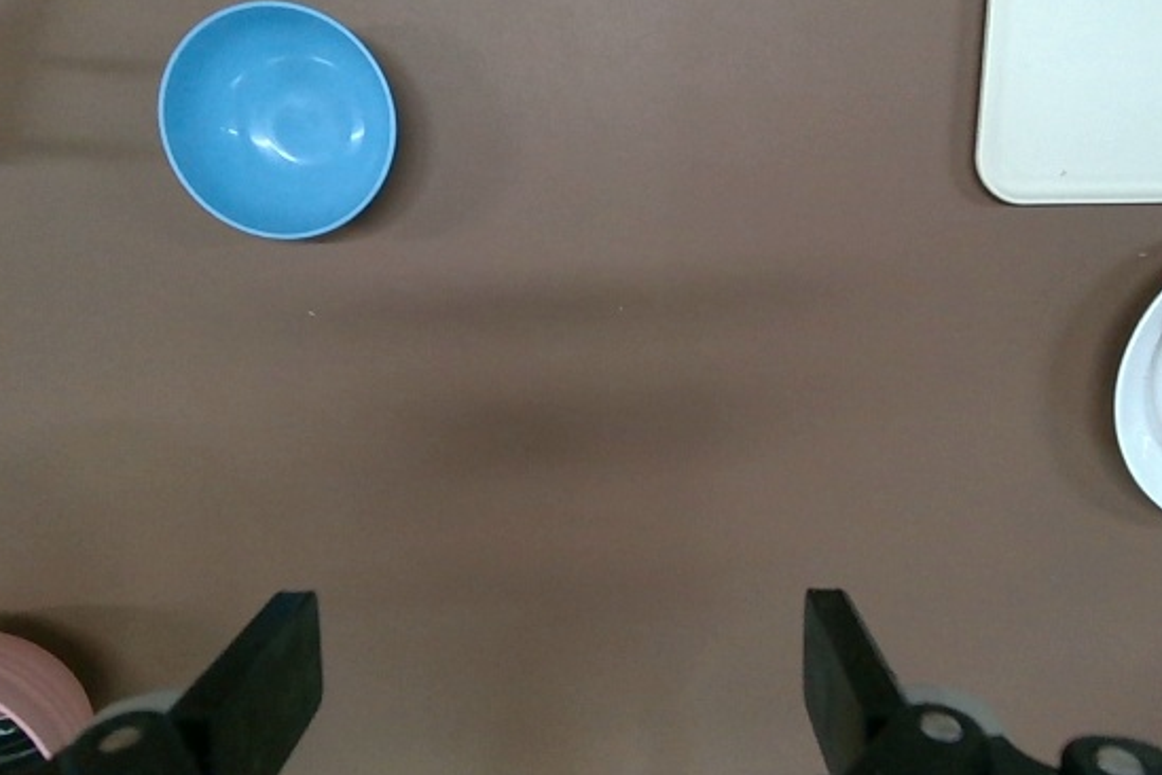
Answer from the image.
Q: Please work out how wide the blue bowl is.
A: About 0.131 metres.
